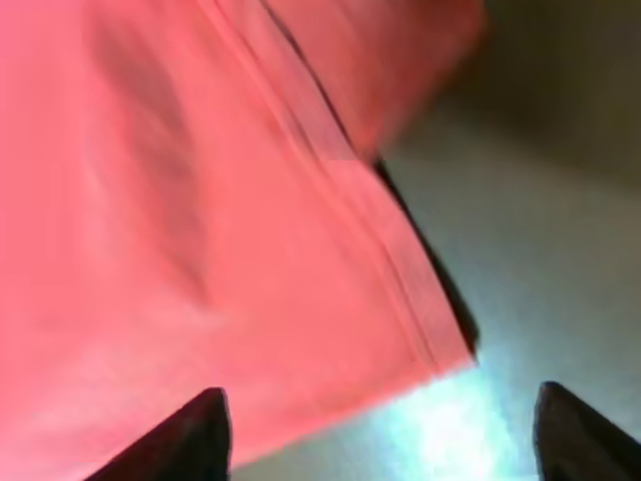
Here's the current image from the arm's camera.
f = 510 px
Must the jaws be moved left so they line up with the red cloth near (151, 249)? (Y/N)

Y.

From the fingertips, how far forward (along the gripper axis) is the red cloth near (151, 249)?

Still 0.104 m.

